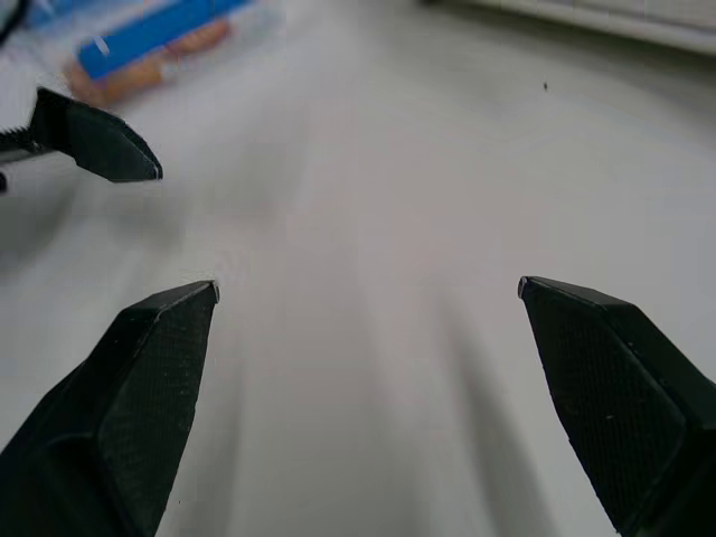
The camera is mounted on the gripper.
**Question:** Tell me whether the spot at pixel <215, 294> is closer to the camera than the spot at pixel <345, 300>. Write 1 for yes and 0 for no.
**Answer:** 1

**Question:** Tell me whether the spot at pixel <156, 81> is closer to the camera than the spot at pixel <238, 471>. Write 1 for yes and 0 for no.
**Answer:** 0

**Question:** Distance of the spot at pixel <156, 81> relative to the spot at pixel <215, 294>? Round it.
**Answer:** It comes to 27 cm.

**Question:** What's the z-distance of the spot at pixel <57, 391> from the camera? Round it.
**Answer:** Depth: 6 cm.

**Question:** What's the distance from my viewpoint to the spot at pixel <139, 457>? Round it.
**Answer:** 6 cm from the camera.

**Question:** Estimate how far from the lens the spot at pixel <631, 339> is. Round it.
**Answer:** 7 cm, roughly.

